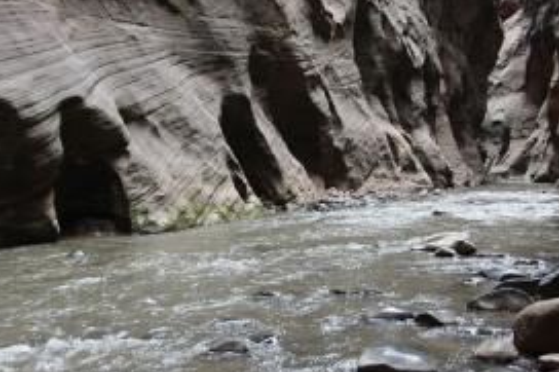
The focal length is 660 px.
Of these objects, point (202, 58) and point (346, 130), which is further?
point (346, 130)

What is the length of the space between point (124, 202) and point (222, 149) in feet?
10.4

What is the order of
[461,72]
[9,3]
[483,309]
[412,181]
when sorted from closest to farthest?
[483,309], [9,3], [412,181], [461,72]

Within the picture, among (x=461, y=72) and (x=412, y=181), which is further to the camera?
(x=461, y=72)

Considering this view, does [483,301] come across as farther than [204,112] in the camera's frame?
No

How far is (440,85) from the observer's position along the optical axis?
27.8 meters

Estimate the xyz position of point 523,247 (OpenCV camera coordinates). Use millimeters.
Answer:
(2437, 639, 6913)

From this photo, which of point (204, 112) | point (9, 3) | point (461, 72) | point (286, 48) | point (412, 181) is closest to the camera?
point (9, 3)

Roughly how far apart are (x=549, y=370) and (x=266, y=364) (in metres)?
1.23

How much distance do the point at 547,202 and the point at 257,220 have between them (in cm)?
628

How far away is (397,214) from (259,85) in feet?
18.7

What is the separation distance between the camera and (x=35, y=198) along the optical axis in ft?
27.8

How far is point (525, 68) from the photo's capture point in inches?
1566

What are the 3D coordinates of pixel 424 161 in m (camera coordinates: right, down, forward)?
(4.89, -0.79, 23.41)

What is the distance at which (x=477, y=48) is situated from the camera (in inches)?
1293

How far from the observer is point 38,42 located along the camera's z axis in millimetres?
8741

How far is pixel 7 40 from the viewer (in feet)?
27.2

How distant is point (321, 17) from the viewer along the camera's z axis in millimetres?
17717

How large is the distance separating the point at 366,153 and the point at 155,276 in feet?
45.1

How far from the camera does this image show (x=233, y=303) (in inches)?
176

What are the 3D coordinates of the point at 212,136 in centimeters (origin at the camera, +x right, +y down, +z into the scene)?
(-124, -88, 1213)

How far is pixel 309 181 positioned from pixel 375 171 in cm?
398

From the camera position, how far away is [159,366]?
121 inches
